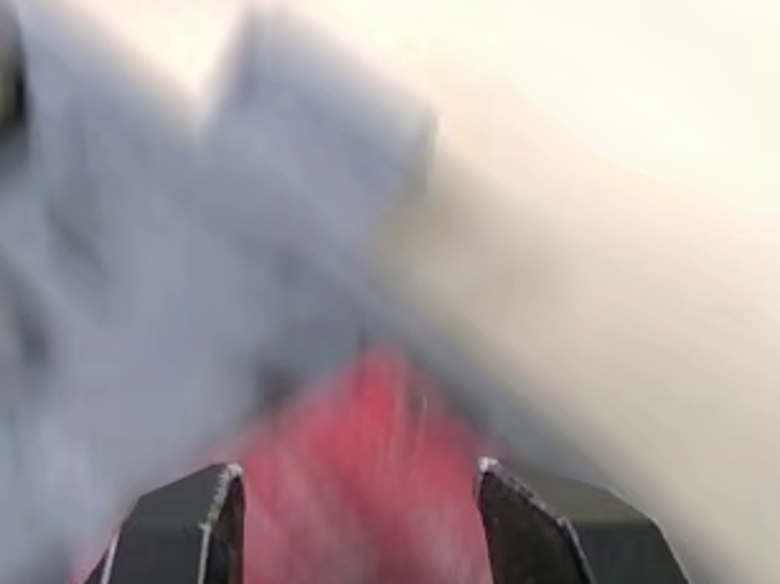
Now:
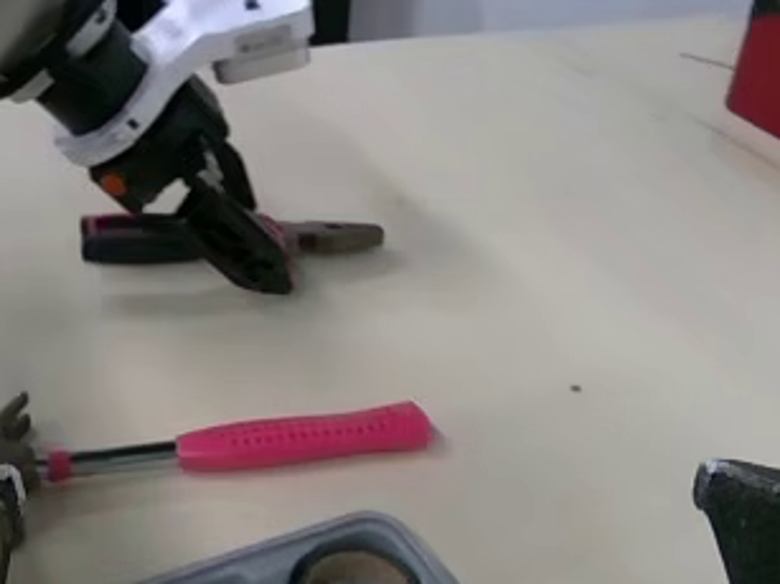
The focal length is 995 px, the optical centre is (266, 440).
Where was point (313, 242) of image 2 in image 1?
out of view
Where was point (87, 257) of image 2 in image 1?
out of view
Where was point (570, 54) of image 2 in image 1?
out of view
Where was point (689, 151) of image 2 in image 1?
out of view
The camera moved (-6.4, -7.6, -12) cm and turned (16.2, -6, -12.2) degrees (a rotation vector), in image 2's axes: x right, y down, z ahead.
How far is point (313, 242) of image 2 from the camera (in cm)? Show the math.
Match in image 1: out of view, so can't triangulate
Estimated depth ≈ 48.8 cm
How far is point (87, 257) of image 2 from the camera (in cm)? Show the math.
Match in image 1: out of view, so can't triangulate
Estimated depth ≈ 48.8 cm
